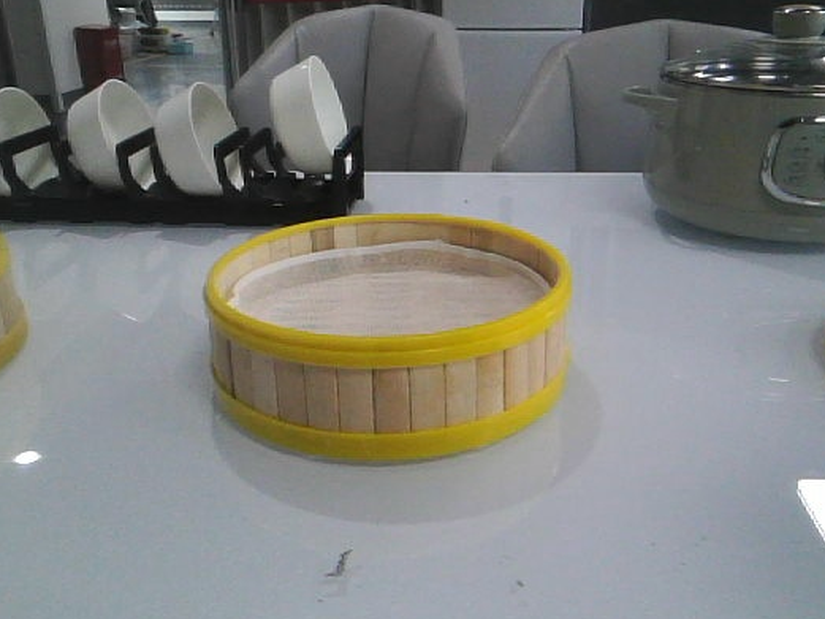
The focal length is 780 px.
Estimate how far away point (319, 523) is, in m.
0.36
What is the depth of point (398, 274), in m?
0.57
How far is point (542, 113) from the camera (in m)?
1.05
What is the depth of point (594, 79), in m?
1.09
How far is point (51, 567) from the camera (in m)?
0.34
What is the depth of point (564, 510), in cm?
37.2
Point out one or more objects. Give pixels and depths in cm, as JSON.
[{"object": "black dish rack", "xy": [247, 193], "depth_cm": 75.7}, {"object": "glass pot lid", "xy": [800, 53], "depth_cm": 69.8}, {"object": "white steamer liner paper", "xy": [383, 288], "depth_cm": 54.6}]
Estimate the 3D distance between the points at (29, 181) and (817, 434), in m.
0.80
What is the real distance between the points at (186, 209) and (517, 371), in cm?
47.6
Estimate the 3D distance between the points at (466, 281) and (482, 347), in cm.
17.0
